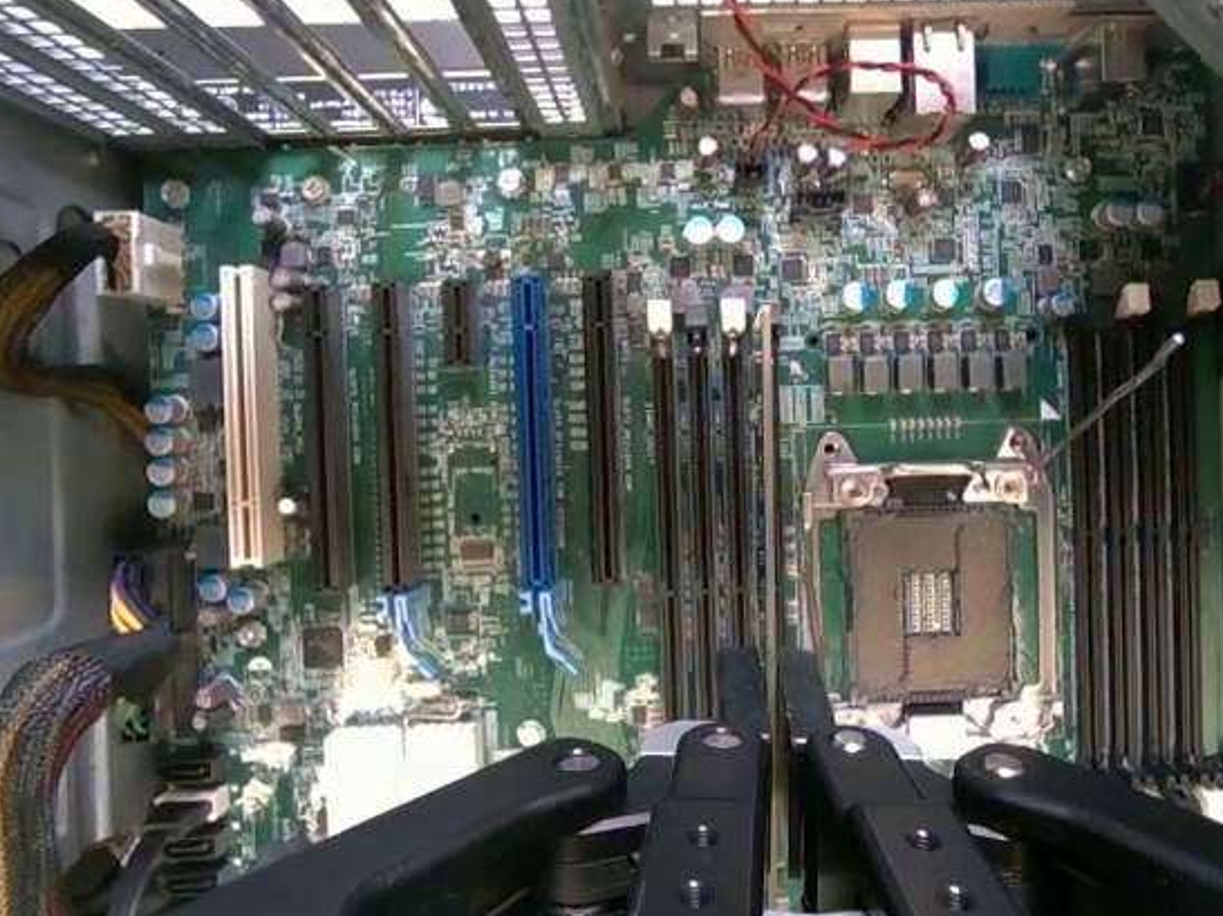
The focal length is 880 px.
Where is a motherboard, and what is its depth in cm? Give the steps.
Pixel: (547, 422)
Edges: (153, 495), (1215, 402)
Apparent size = √((1215 - 153)² + (495 - 402)²) = 1066 px
Physical size ≈ 31.8 cm
Depth = focal length × physical size / apparent size = 880 × 31.8 / 1066 = 26.3 cm
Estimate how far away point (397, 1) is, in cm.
18.0
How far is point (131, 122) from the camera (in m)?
0.241
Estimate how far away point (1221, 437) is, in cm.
26.8
